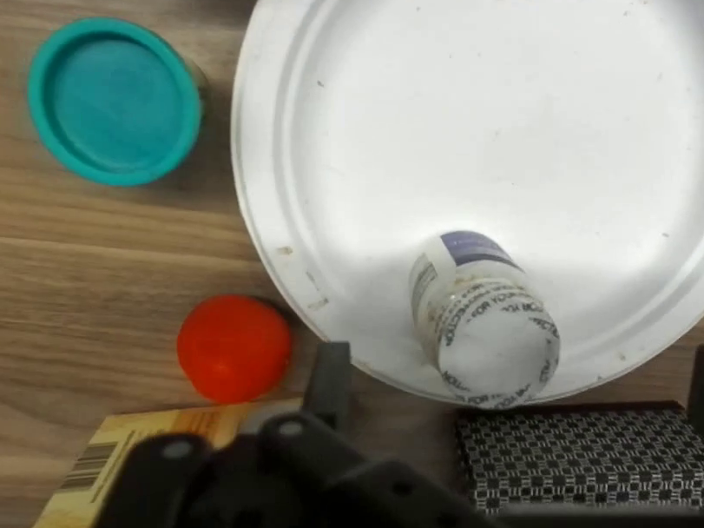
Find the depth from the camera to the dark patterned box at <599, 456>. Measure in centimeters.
25.0cm.
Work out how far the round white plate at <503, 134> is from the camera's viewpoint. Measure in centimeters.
26.0cm.
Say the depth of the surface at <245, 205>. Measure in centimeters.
25.2cm.
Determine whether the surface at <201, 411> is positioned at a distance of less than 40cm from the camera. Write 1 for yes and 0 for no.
1
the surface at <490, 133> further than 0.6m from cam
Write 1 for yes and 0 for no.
0
